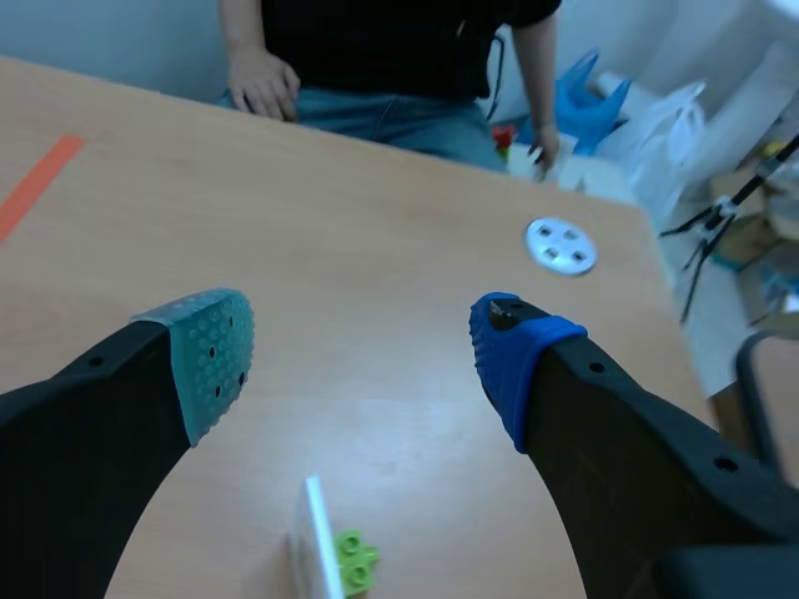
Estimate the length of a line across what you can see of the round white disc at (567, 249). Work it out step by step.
Actual span ≈ 7.9 cm
Opposite edges: (526, 232), (595, 261)
Apparent span = √((595 − 526)² + (261 − 232)²) = 75 px
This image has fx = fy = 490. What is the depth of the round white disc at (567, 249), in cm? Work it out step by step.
Distance = focal length × actual span ÷ apparent span = 490 × 7.9 ÷ 75 = 51.6 cm
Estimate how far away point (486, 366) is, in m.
0.120
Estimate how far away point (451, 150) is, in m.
0.851
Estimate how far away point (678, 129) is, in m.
1.700
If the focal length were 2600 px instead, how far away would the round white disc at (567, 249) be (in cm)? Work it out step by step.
Distance = focal length × actual span ÷ apparent span = 2600 × 7.9 ÷ 75 = 273.9 cm
